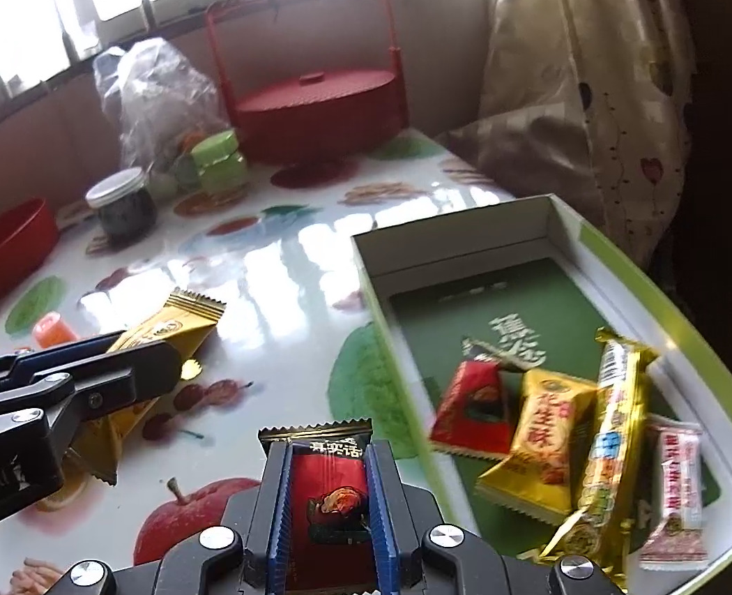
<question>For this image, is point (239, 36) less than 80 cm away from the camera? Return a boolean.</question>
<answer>true</answer>
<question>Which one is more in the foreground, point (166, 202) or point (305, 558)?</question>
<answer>point (305, 558)</answer>
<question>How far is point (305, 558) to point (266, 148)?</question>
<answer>around 47.7 cm</answer>
